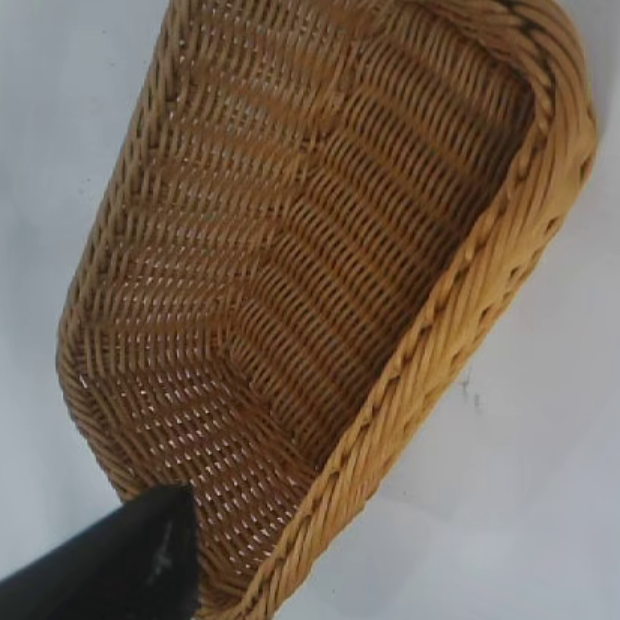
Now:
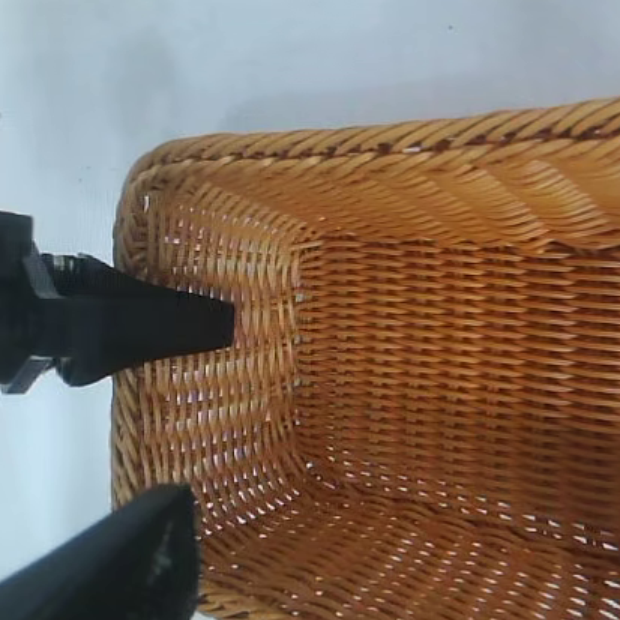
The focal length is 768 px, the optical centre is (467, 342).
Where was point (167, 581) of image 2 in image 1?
on the gripper
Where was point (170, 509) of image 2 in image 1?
on the gripper
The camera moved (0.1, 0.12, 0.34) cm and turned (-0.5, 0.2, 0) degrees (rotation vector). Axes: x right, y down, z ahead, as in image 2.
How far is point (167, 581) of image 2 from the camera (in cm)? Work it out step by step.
In image 1: it moves with the camera, so can't triangulate
Depth by eye: about 10.9 cm
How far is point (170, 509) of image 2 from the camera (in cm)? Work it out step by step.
In image 1: it moves with the camera, so can't triangulate
Depth by eye: about 10.9 cm
